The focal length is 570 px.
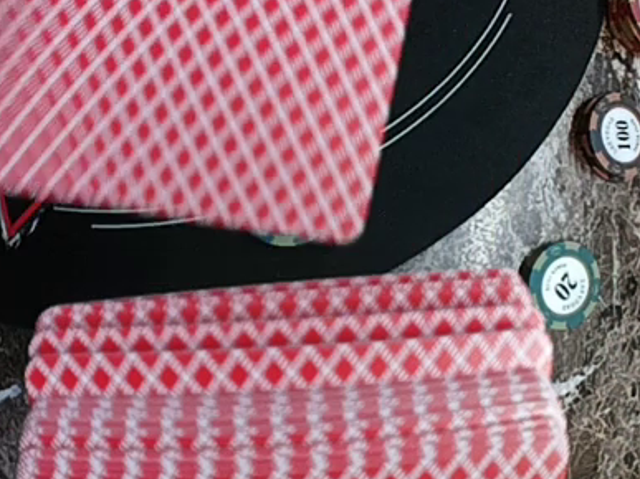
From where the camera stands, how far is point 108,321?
6.4cm

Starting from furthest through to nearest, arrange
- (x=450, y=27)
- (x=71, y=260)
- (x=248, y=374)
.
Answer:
(x=450, y=27) → (x=71, y=260) → (x=248, y=374)

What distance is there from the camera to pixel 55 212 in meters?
0.208

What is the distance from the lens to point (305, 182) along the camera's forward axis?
70 mm

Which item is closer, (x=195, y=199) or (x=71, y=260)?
(x=195, y=199)

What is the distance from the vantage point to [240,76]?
6.5 cm

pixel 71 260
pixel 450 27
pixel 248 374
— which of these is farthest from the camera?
pixel 450 27

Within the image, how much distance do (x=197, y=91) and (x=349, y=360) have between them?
0.036 meters

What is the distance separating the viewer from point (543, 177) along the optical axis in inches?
9.47

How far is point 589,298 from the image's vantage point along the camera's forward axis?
0.785 feet

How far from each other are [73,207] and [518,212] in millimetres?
187

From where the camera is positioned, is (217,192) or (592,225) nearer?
(217,192)

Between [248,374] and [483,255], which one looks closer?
[248,374]

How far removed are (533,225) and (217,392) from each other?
209 mm

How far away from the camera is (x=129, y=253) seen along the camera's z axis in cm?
21.3

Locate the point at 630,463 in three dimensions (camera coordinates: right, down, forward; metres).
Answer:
(0.166, 0.118, 0.255)

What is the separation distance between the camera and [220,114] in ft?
0.213

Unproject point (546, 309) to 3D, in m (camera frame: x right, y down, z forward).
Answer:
(0.100, 0.031, 0.236)

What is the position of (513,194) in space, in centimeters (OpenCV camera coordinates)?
(8.5, -2.0, 23.9)

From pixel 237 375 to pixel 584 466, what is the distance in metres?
0.256

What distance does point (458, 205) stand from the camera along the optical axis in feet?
0.762

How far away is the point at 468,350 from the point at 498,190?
0.183m

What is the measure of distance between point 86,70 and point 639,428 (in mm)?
300
